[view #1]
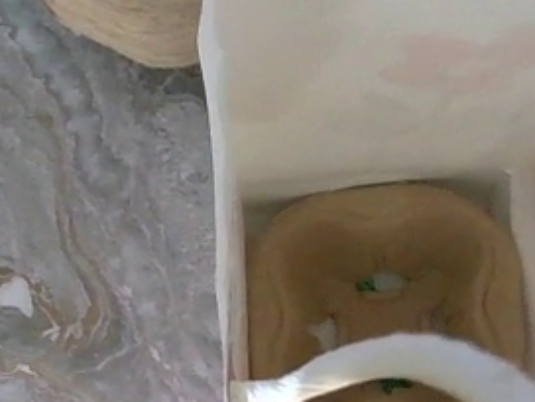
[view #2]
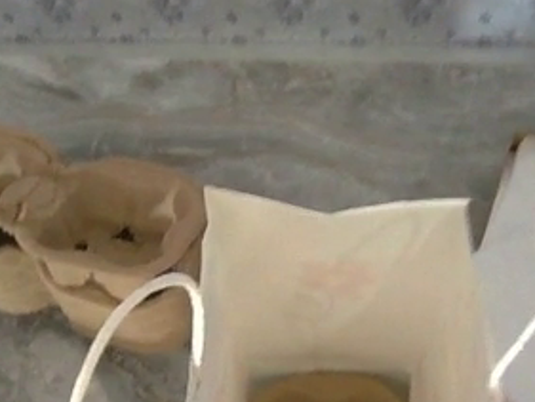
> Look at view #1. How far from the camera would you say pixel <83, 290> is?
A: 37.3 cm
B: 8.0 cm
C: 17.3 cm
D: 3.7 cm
A: 37.3 cm
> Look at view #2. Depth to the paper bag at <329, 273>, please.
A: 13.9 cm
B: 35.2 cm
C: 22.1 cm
B: 35.2 cm
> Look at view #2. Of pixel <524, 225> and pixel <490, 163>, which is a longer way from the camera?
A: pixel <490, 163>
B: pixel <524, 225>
A: pixel <490, 163>
